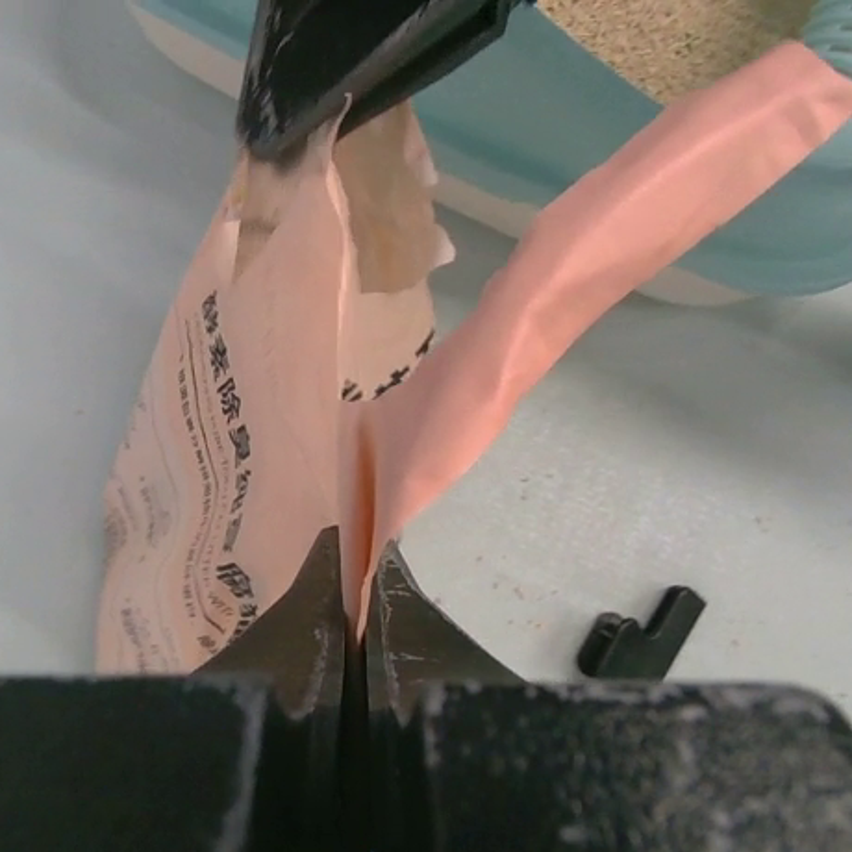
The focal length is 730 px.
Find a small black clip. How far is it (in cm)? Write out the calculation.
Pixel: (621, 649)
Endpoints: (605, 613), (677, 654)
Size in pixels = sqrt((677 - 605)**2 + (654 - 613)**2) = 83 px
True size ~ 4.3 cm
Distance from the camera = focal length * true size / size in pixels = 730 * 4.3 / 83 = 37.8 cm
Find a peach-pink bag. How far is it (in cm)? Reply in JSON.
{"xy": [262, 443], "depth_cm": 18.7}
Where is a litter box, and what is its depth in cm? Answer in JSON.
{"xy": [534, 112], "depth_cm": 30.5}
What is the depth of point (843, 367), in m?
0.42
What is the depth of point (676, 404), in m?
0.41
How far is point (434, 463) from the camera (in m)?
0.10
